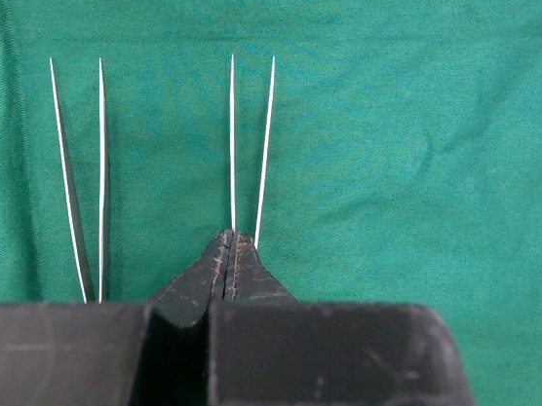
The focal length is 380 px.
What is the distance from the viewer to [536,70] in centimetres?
16.0

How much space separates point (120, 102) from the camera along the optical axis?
0.14 meters

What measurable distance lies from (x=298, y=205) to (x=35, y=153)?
106 millimetres

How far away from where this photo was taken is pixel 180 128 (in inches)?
5.79

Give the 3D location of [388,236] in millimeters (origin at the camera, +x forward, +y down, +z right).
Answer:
(168, 14, 50)

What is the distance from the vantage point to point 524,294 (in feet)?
0.60

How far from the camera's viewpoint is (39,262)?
150 mm

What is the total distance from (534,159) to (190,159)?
0.478 ft

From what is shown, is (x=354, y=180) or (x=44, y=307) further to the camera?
(x=354, y=180)

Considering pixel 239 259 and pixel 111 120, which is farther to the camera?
pixel 111 120

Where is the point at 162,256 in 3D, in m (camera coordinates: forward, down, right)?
(0.157, 0.022, -0.045)

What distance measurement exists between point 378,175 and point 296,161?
0.115 feet

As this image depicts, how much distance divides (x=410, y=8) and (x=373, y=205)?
7.9cm

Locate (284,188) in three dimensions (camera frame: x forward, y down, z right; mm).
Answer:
(157, -6, 5)

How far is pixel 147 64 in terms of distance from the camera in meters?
0.14

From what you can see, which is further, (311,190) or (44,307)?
(311,190)

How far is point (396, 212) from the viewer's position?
0.17 metres

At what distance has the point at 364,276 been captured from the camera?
17.0 cm

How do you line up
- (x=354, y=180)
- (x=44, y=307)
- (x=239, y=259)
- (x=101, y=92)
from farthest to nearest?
(x=354, y=180)
(x=101, y=92)
(x=239, y=259)
(x=44, y=307)

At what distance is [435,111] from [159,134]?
111mm

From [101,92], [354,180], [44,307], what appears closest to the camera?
[44,307]

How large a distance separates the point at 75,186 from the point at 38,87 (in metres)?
0.04

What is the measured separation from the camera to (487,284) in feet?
0.59
